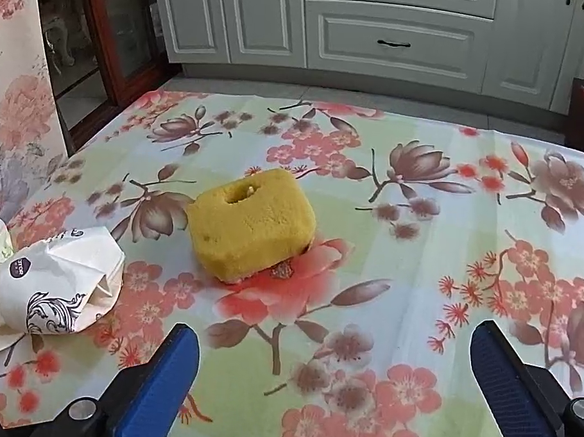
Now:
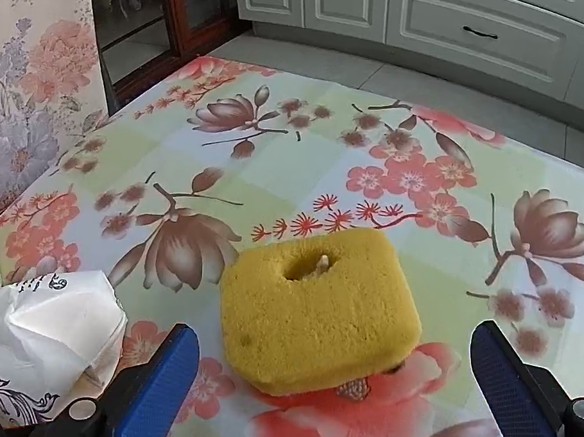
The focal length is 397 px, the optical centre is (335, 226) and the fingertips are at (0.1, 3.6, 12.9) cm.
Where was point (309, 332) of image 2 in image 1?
[245, 225]
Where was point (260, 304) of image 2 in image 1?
[213, 217]
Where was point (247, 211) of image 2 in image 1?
[199, 185]
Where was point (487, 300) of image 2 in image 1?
[370, 211]
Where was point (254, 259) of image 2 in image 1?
[207, 196]
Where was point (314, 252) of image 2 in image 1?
[244, 186]
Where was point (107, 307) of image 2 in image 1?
[113, 246]
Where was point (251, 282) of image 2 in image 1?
[206, 208]
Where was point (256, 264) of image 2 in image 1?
[208, 199]
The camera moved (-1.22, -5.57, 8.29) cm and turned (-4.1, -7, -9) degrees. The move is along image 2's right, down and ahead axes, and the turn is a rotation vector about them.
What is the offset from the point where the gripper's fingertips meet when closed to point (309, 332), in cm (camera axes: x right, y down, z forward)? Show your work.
Same point in image 1: (245, 225)
Lens distortion: small
Without the rotation = (245, 225) rotated by (4.1, 7, 9) degrees = (298, 187)
Parallax in y = 187 - 332 = -145 px
Pixels from centre = 187 - 226 = -39 px
Depth = (focal length * move down - pixels from centre * move ahead) / parallax = (397 * (-5.57) - (-39) * 8.29) / (-145) = (-2211.29 - (-323.31)) / (-145) = -1887.98 / (-145) = 13.0 cm
Right of the camera = (x - centre x) * depth / focal length = (309 - 335) * 13.0 / 397 = -0.9 cm
Down from the camera = (y - centre y) * depth / focal length = (332 - 226) * 13.0 / 397 = 3.5 cm
Offset = (right, down, depth) - fingertips = (-0.9, 3.5, 13.0) - (0.1, 3.6, 12.9) = (-1.0, -0.1, 0.1) cm
Between the fingers? yes
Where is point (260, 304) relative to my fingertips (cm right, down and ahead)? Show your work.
Same point in image 1: (213, 217)
Lens distortion: small
Without the rotation = (213, 217) rotated by (4.1, 7, 9) degrees = (269, 174)
Parallax in y = 174 - 304 = -130 px
Pixels from centre = 174 - 226 = -52 px
Depth = (focal length * move down - pixels from centre * move ahead) / parallax = (397 * (-5.57) - (-52) * 8.29) / (-130) = (-2211.29 - (-431.08)) / (-130) = -1780.21 / (-130) = 13.7 cm
Right of the camera = (x - centre x) * depth / focal length = (260 - 335) * 13.7 / 397 = -2.6 cm
Down from the camera = (y - centre y) * depth / focal length = (304 - 226) * 13.7 / 397 = 2.7 cm
Offset = (right, down, depth) - fingertips = (-2.6, 2.7, 13.7) - (0.1, 3.6, 12.9) = (-2.7, -0.9, 0.8) cm
Between the fingers? maybe
